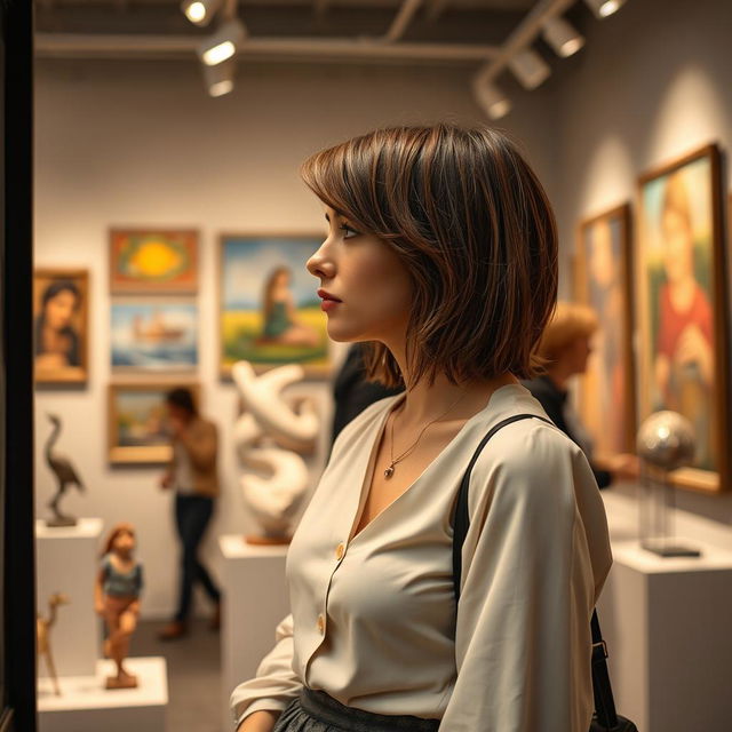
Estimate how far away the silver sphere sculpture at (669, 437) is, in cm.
452.0
